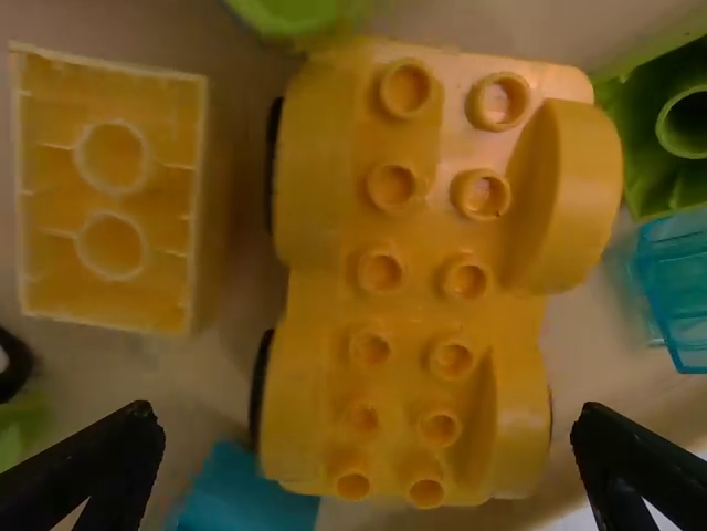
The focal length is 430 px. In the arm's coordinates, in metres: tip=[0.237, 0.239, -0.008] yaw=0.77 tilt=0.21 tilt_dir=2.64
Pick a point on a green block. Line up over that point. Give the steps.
Green block: at (663, 165)
Spot straight below the gripper: (365, 426)
Error right in the image: about 0.062 m
Error up in the image: about 0.055 m
Image right, in the arm's axes = (cos(yaw), sin(yaw)) = (cos(0.77), sin(0.77)) = (0.718, 0.696)
Image up, in the arm's axes = (-sin(yaw), cos(yaw)) = (-0.696, 0.718)
Move = error right * image right + error up * image up = 0.062 * (0.718, 0.696) + 0.055 * (-0.696, 0.718) = (0.006, 0.083) m
New position = tip + move = (0.237, 0.239) + (0.006, 0.083) = (0.243, 0.322) m
Distance to move = sqrt(0.006^2 + 0.083^2) = 0.083 m
Lined up before the move (within 0.02 m)? 0.083 >= 0.02, so no
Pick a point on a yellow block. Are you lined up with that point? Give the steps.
Yellow block: at (160, 187)
Spot straight below the gripper: (365, 426)
Error right in the image: about -0.036 m
Error up in the image: about 0.052 m
Image right, in the arm's axes = (cos(yaw), sin(yaw)) = (cos(0.77), sin(0.77)) = (0.718, 0.696)
Image up, in the arm's axes = (-sin(yaw), cos(yaw)) = (-0.696, 0.718)
Move = error right * image right + error up * image up = -0.036 * (0.718, 0.696) + 0.052 * (-0.696, 0.718) = (-0.062, 0.012) m
New position = tip + move = (0.237, 0.239) + (-0.062, 0.012) = (0.175, 0.251) m
Distance to move = sqrt((-0.062)^2 + 0.012^2) = 0.063 m
Lined up (within 0.02 m)? 0.063 >= 0.02, so no
